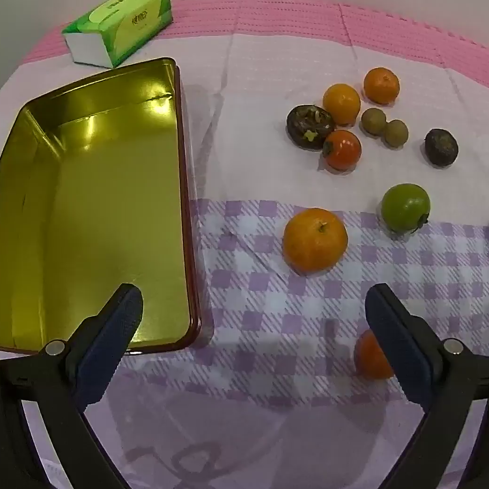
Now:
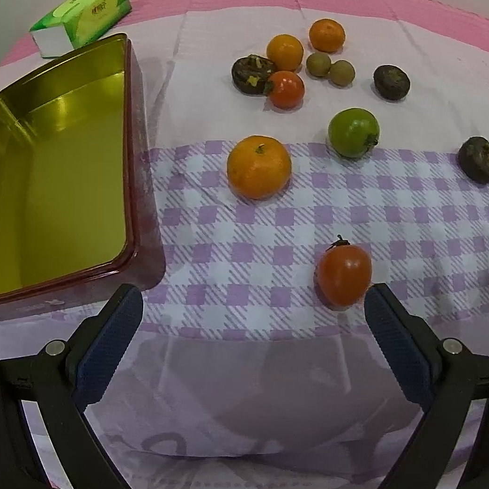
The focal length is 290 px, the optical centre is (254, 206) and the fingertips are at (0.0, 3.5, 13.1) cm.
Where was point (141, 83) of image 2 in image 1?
[187, 117]
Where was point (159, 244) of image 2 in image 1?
[208, 306]
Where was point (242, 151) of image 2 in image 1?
[303, 226]
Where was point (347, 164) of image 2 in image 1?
[395, 238]
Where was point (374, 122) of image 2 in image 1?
[427, 200]
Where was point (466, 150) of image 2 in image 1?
out of view
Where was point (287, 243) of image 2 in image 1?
[333, 316]
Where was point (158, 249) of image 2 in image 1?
[207, 311]
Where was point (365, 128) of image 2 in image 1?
[418, 207]
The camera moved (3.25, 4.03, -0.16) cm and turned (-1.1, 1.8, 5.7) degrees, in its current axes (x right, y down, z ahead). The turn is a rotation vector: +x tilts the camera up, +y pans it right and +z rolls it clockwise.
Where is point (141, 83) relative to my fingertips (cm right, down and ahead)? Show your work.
In image 1: (187, 117)
Lens distortion: too large to triangulate
Estimated depth ≈ 25.0 cm
Right of the camera ≈ -11.0 cm
Down from the camera ≈ -12.0 cm
From the fingertips = (right, down, depth) - fingertips = (-11.0, -12.0, 25.0) - (0.0, 3.5, 13.1) = (-11.0, -15.5, 11.9) cm
Would closing now pinch that exact spot? no
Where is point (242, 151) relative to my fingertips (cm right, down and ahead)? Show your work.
In image 1: (303, 226)
Lens distortion: small
With the camera's turn undone = (303, 226) rotated by (1.1, -1.8, -5.7) degrees = (295, 216)
Parallax in y = 216 - 151 = 65 px
Pixels from centre = 216 - 206 = 10 px
Depth = (focal length * move down - pixels from centre * move ahead) / parallax = (290 * 4.03 - 10 * (-0.16)) / 65 = (1168.7 - (-1.6)) / 65 = 1170.3 / 65 = 18.0 cm
Right of the camera = (x - centre x) * depth / focal length = (242 - 254) * 18.0 / 290 = -0.7 cm
Down from the camera = (y - centre y) * depth / focal length = (151 - 206) * 18.0 / 290 = -3.4 cm
From the fingertips = (right, down, depth) - fingertips = (-0.7, -3.4, 18.0) - (0.0, 3.5, 13.1) = (-0.7, -6.9, 4.9) cm
Would closing now pinch that exact spot? no
